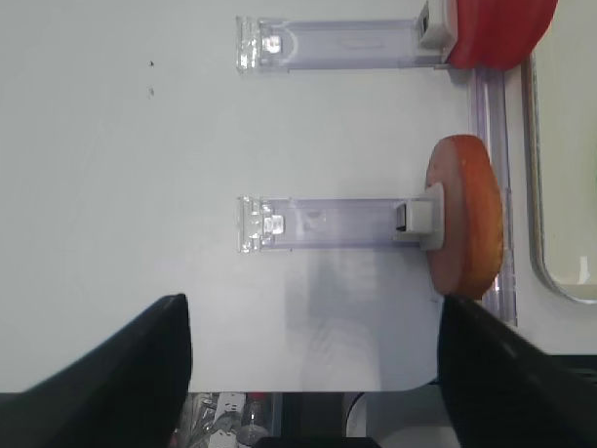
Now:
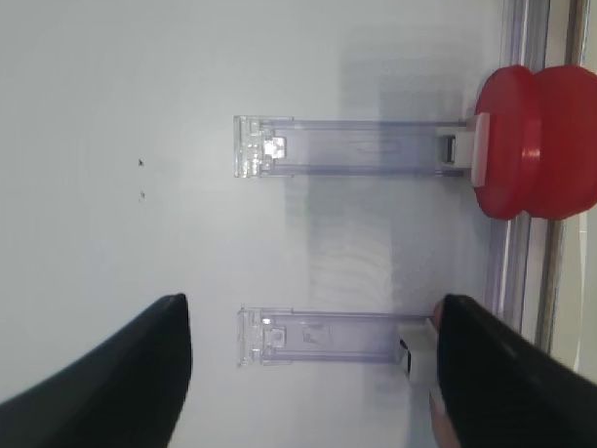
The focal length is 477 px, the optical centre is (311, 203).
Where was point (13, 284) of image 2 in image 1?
[21, 177]
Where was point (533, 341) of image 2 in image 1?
[524, 218]
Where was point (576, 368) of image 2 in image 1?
[570, 247]
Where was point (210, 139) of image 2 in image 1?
[214, 39]
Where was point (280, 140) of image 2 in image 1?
[277, 37]
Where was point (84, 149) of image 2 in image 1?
[101, 51]
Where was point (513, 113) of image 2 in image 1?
out of view
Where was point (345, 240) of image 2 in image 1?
[338, 127]
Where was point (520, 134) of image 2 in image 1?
out of view
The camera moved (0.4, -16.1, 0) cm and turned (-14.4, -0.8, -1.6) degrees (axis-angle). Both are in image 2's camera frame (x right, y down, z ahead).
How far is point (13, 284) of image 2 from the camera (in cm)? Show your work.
Match in image 1: (21, 177)
Lens distortion: small
Corrected for the turn = (21, 177) rotated by (14.4, 0.8, 1.6) degrees = (19, 45)
Parallax in y = 45 - 284 = -239 px
Pixels from centre = 45 - 203 = -158 px
Depth = (focal length · move down - pixels from centre · move ahead) / parallax = (477 · (-16.1) - (-158) · 0) / (-239) = (-7679.7 - 0) / (-239) = -7679.7 / (-239) = 32.1 cm
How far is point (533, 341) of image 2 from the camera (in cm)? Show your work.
Match in image 1: (524, 218)
Lens distortion: small
Corrected for the turn = (524, 218) rotated by (14.4, 0.8, 1.6) degrees = (538, 102)
Parallax in y = 102 - 341 = -239 px
Pixels from centre = 102 - 203 = -101 px
Depth = (focal length · move down - pixels from centre · move ahead) / parallax = (477 · (-16.1) - (-101) · 0) / (-239) = (-7679.7 - 0) / (-239) = -7679.7 / (-239) = 32.1 cm
